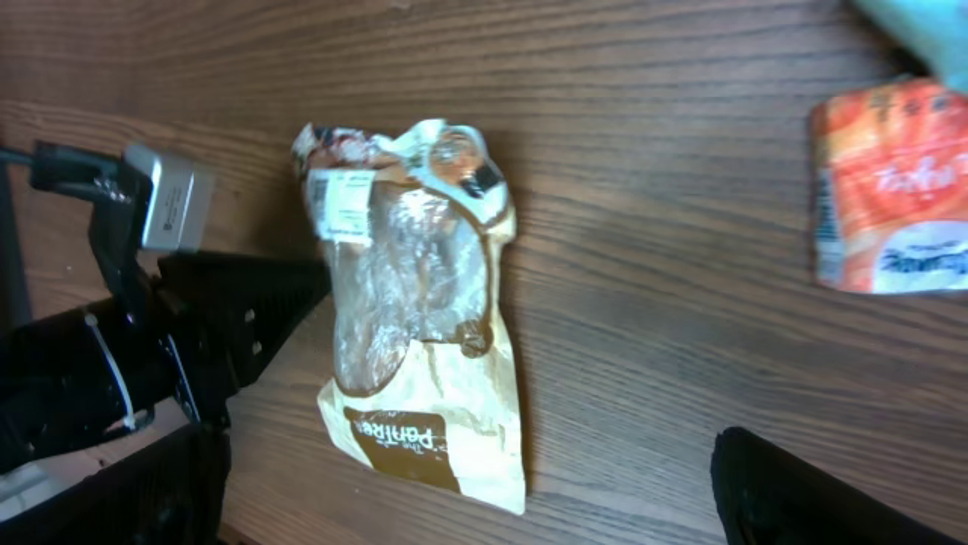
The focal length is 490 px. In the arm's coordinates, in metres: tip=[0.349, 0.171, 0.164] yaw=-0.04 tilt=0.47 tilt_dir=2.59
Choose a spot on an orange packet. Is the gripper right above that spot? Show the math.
Orange packet: pixel (893, 127)
Where the gripper would land: (618, 275)
Gap right in the picture ~ 0.096 m
Gap up in the picture ~ 0.069 m
Picture right, in the arm's axes = (cos(yaw), sin(yaw)) = (cos(-0.04), sin(-0.04)) = (0.999, -0.040)
Picture up, in the arm's axes = (-sin(yaw), cos(yaw)) = (0.040, 0.999)
Move = gap right * picture right + gap up * picture up = 0.096 * (0.999, -0.040) + 0.069 * (0.040, 0.999) = (0.099, 0.065) m
Target = tip + move = (0.349, 0.171) + (0.099, 0.065) = (0.448, 0.236) m
Length of the move = sqrt(0.099**2 + 0.065**2) = 0.118 m
Lined up (within 0.02 m)? 0.118 >= 0.02, so no
